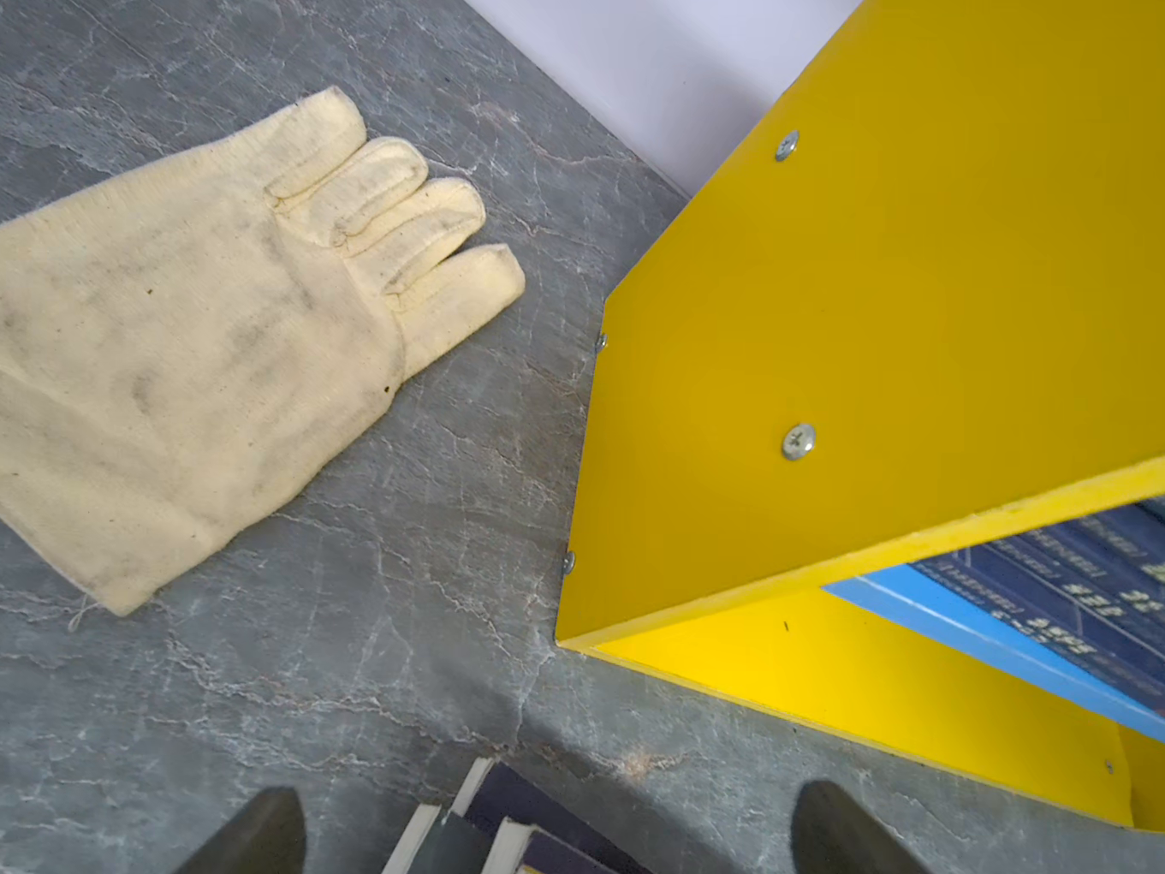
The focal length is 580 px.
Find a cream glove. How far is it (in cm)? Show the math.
Position in the image: (135, 359)
Edge pixels: (86, 189), (298, 490)
Apparent size = sqrt((298 - 86)^2 + (490 - 189)^2) = 368 px
Physical size: about 14.1 cm
Distance = focal length * physical size / apparent size = 580 * 14.1 / 368 = 22.2 cm
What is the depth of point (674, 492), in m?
0.218
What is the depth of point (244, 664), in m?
0.207
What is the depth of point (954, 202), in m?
0.146
